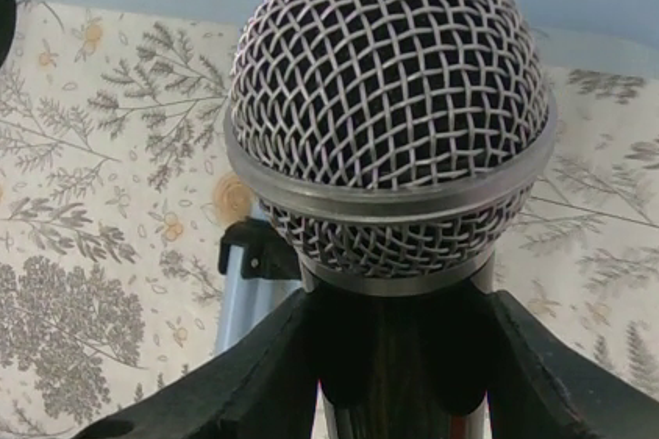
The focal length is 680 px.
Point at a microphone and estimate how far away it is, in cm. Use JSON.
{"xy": [392, 114], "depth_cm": 10.0}
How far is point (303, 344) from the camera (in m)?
0.12
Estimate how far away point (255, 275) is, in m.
0.35
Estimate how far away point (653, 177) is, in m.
0.35
